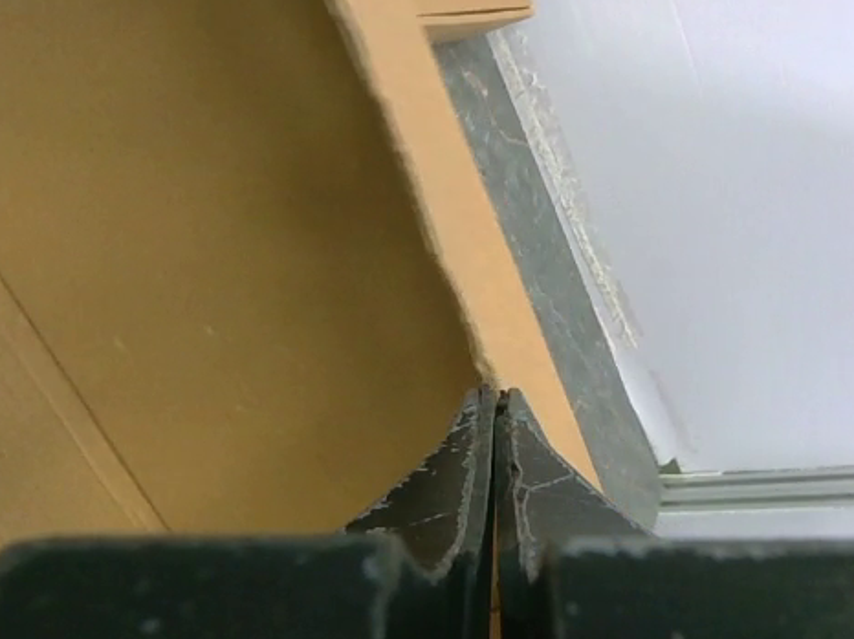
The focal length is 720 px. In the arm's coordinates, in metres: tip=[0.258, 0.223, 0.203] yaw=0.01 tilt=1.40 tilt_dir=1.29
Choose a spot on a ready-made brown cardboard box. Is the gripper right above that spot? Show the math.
Ready-made brown cardboard box: at (220, 286)
Going straight down, the gripper lands at: (14, 474)
Error right in the image ≈ 0.009 m
Error up in the image ≈ 0.054 m
Image right, in the arm's axes = (cos(yaw), sin(yaw)) = (cos(0.01), sin(0.01)) = (1.000, 0.010)
Image up, in the arm's axes = (-sin(yaw), cos(yaw)) = (-0.010, 1.000)
Move = error right × image right + error up × image up = 0.009 × (1.000, 0.010) + 0.054 × (-0.010, 1.000) = (0.008, 0.054) m
New position = tip + move = (0.258, 0.223) + (0.008, 0.054) = (0.266, 0.277) m
Length of the move = √(0.008² + 0.054²) = 0.055 m
Lined up (within 0.02 m)? 0.055 ≥ 0.02, so no
